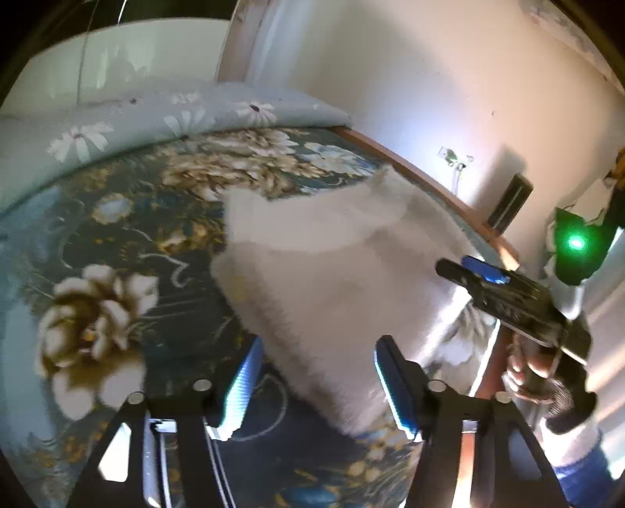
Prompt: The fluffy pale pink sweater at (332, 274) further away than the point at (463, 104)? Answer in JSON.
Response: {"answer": false}

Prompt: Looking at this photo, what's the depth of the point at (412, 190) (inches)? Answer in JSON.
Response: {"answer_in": 12.9}

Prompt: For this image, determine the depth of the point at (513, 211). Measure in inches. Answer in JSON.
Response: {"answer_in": 38.5}

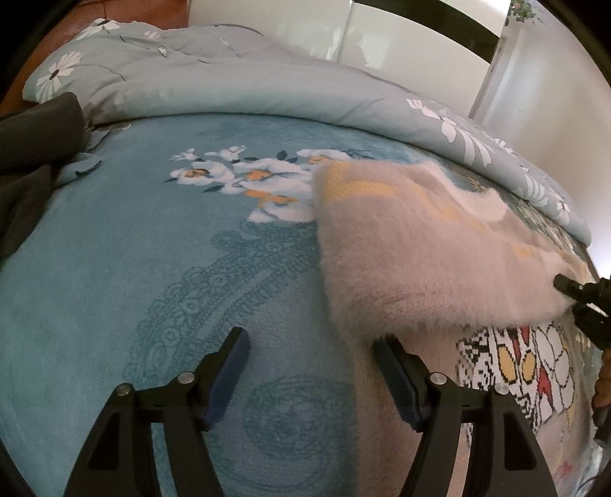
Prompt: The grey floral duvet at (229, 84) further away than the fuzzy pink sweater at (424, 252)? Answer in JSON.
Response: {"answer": true}

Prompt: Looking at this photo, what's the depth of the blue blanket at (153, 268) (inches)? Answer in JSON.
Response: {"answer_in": 5.2}

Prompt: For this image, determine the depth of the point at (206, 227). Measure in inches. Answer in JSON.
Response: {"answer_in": 6.3}

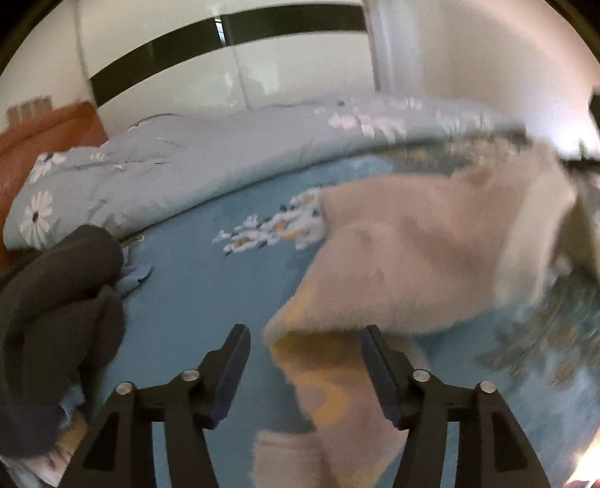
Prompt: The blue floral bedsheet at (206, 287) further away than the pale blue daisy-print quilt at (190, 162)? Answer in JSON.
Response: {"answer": false}

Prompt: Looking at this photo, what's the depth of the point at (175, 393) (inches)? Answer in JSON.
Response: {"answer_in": 2.4}

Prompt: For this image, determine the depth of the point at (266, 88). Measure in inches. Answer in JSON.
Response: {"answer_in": 54.9}

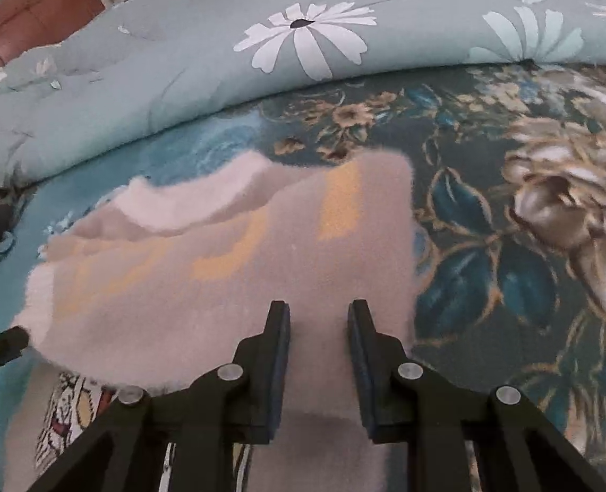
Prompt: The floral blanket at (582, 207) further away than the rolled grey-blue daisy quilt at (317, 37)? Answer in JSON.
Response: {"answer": false}

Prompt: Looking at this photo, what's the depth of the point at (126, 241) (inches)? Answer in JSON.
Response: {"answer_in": 9.1}

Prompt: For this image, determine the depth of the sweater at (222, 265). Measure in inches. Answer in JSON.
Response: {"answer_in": 7.4}

